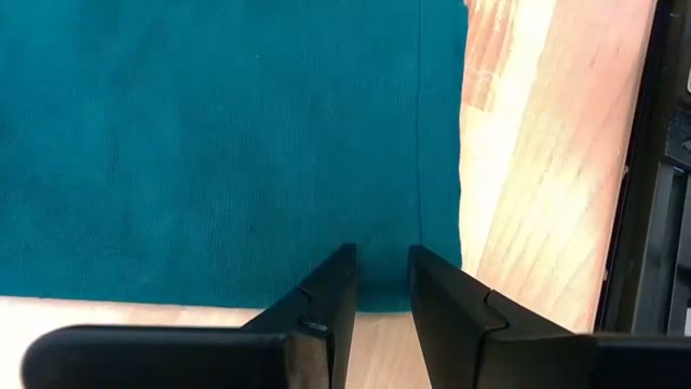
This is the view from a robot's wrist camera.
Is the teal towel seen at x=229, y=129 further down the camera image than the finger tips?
no

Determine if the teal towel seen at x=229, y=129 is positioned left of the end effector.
yes

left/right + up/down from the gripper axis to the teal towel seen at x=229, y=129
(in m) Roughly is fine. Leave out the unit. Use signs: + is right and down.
[-0.05, -0.04]

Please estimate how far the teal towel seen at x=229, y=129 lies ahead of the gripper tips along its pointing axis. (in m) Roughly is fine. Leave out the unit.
0.02

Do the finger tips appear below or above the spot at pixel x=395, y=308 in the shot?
above

